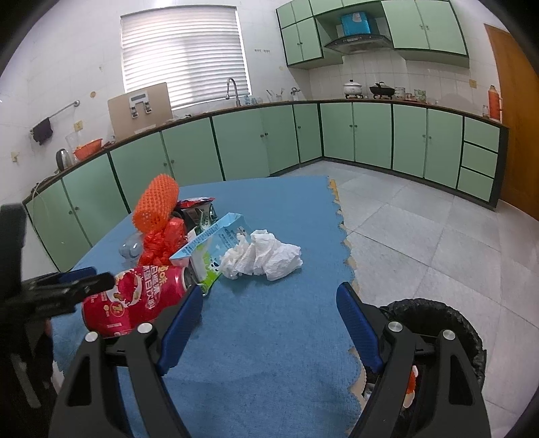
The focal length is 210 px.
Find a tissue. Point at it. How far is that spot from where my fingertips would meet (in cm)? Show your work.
Where the fingertips would meet: pixel (271, 286), depth ≈ 12.9 cm
Tissue: pixel (272, 257), depth ≈ 22.2 cm
Forward = object depth - fingertip depth = 22.2 - 12.9 = 9.3 cm
Right of the fingertips ≈ 0.2 cm
Down from the fingertips ≈ -0.6 cm
Distance = sqrt(forward^2 + right^2 + down^2) = sqrt(9.3^2 + 0.2^2 + (-0.6)^2) = 9.3 cm
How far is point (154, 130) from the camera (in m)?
1.232
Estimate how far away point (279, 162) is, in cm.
204.0
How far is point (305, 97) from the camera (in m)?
2.537
